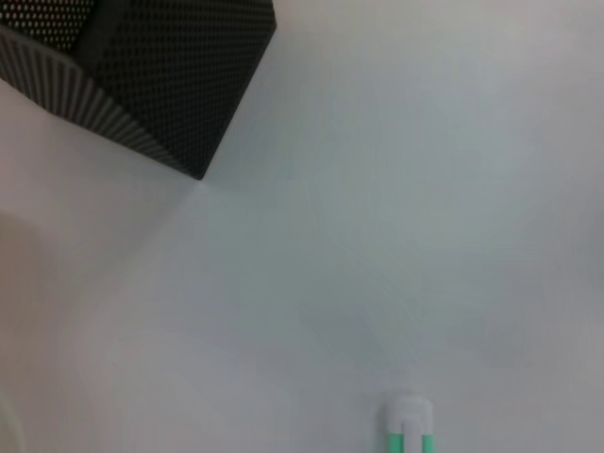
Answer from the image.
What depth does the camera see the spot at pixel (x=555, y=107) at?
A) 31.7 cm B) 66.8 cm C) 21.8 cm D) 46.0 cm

C

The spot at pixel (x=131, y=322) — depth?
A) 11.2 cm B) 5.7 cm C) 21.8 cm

C

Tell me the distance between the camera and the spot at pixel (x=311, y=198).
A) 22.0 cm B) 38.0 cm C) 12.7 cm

A

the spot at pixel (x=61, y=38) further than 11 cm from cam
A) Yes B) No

A

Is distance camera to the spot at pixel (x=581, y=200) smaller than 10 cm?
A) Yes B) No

B

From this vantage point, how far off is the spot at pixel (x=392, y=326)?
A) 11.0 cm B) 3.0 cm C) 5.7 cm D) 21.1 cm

D

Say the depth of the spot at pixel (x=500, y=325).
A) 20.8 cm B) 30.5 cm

A

